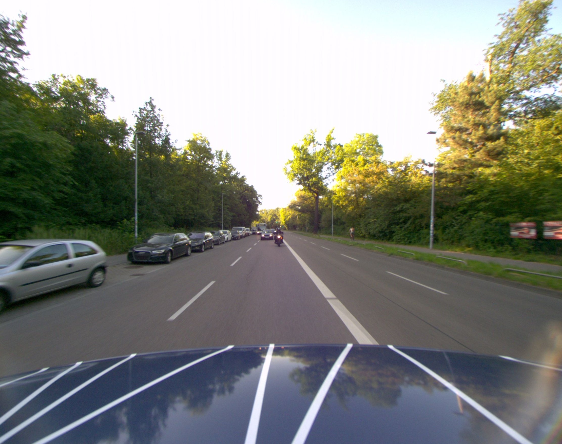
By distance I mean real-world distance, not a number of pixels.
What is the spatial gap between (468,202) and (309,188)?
31068 mm

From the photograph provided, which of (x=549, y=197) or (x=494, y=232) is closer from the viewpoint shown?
(x=549, y=197)

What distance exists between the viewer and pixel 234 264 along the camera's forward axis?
427 inches

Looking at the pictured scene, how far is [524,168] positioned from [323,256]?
20664 mm

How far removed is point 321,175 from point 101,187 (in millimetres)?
33970

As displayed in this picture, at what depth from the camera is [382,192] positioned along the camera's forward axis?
2368 centimetres

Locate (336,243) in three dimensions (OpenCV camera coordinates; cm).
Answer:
(638, 248, 2697)

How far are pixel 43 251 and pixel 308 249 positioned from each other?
48.8ft

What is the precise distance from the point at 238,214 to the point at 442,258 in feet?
166

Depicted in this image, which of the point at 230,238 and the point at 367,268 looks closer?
the point at 367,268

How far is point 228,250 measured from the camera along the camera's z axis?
706 inches

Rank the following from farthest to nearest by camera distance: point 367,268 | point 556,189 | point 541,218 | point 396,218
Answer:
point 396,218, point 541,218, point 556,189, point 367,268

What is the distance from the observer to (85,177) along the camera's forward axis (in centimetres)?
1466

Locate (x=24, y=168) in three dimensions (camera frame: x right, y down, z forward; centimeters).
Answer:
(-1171, -242, 1015)

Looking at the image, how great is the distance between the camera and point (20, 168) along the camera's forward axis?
32.1 feet

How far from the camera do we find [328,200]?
6173cm

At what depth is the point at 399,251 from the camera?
50.9 feet

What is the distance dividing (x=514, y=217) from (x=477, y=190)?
15.7ft

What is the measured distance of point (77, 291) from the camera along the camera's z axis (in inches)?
256

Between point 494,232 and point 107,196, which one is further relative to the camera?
point 107,196

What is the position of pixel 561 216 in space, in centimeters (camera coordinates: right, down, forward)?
(1135, -19, 982)

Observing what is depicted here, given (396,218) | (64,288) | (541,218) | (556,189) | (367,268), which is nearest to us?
(64,288)

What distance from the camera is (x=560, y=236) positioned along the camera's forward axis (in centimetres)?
1014
